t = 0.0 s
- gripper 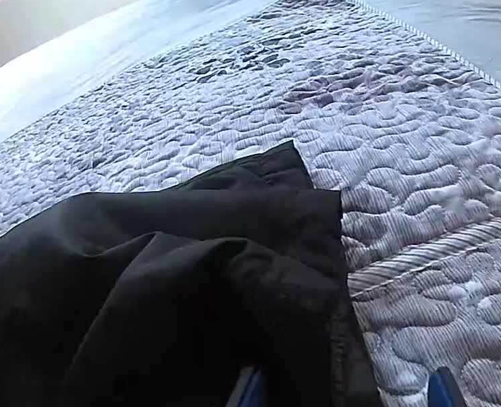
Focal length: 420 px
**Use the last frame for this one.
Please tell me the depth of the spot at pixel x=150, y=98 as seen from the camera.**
569 mm

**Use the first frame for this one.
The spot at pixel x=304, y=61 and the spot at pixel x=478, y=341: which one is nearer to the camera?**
The spot at pixel x=478, y=341

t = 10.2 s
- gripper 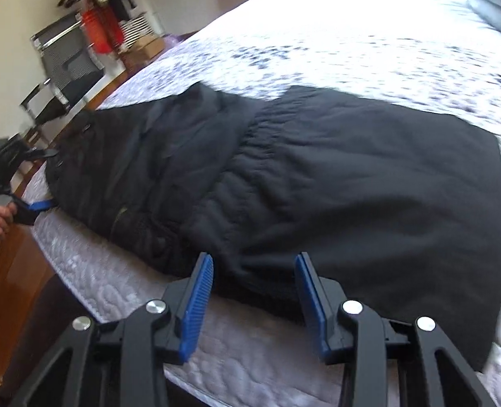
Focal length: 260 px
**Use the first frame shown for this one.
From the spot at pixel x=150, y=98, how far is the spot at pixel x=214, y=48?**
154 mm

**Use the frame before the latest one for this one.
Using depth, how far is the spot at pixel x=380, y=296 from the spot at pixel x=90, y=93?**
688 mm

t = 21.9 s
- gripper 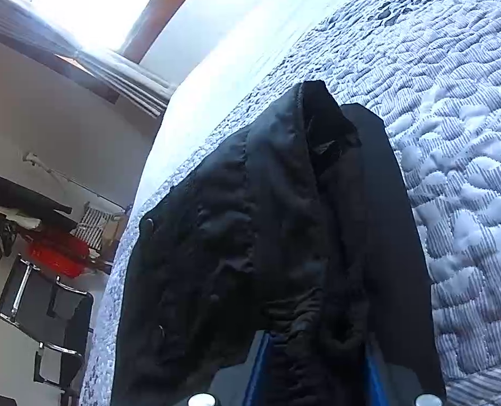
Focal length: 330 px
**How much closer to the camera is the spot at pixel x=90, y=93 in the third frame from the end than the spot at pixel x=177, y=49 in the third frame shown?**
1257 mm

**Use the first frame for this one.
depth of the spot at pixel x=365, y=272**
228 mm

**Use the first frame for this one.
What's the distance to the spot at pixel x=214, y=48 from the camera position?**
651 mm

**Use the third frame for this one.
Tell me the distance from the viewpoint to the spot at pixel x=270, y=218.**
137 mm

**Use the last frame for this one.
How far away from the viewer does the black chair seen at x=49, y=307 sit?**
1859 mm

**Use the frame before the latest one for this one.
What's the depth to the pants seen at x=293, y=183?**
181 mm

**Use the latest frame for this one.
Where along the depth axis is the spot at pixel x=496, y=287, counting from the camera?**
119 mm

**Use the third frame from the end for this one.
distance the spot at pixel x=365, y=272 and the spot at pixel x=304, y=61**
325 mm

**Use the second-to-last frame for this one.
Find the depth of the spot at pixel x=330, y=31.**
550 mm

